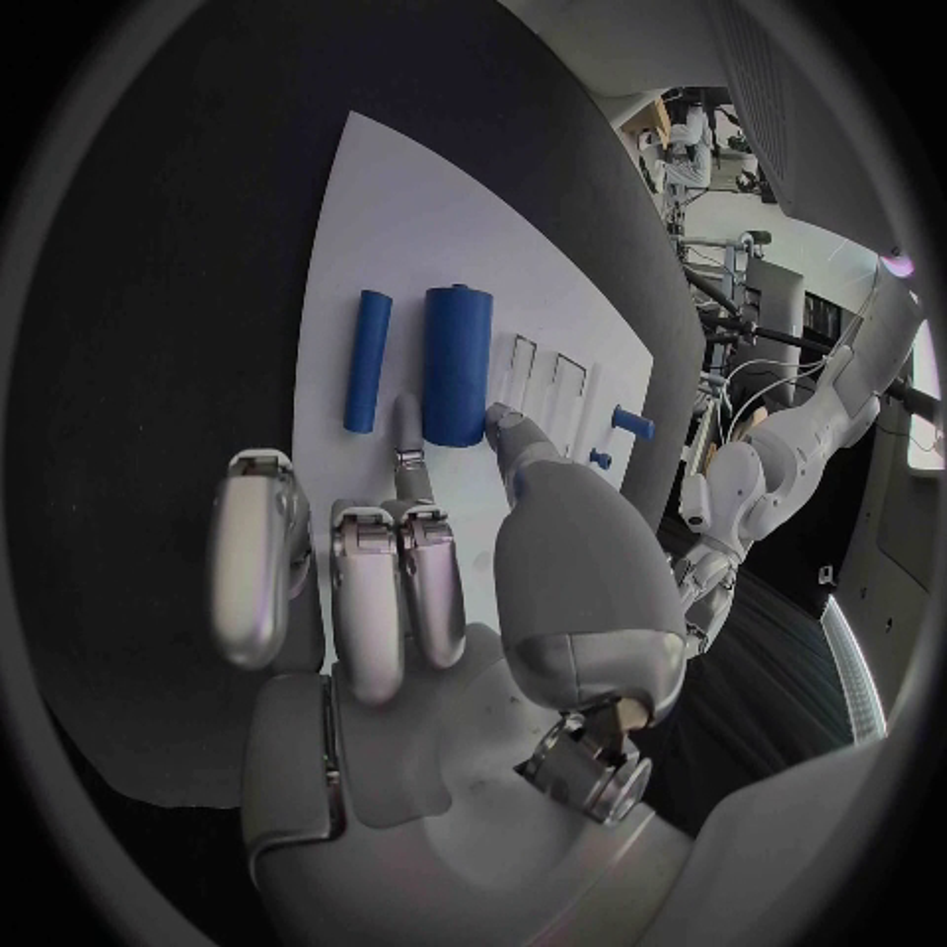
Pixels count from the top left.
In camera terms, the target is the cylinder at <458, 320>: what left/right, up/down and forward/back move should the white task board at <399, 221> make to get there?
right: 2.9 centimeters, down: 4.3 centimeters and forward: 0.7 centimeters
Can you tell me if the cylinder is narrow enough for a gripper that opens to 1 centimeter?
no
